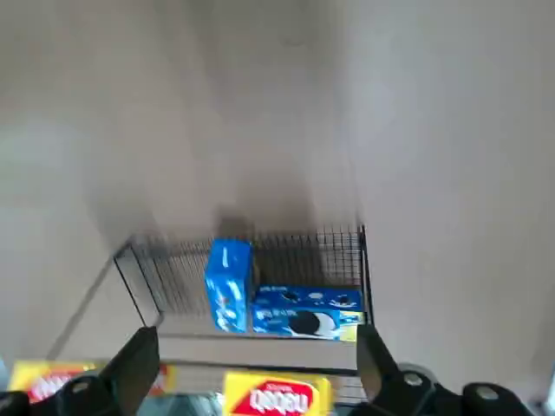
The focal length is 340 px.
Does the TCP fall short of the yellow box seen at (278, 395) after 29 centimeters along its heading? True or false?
false
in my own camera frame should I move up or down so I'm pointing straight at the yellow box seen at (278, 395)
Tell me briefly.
Move the hand down.
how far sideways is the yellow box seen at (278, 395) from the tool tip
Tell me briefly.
Just about 0.8 centimeters right.
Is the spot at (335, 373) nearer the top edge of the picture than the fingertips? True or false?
False.
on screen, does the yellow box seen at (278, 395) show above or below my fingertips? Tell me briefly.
In the photo, the yellow box seen at (278, 395) is below the fingertips.
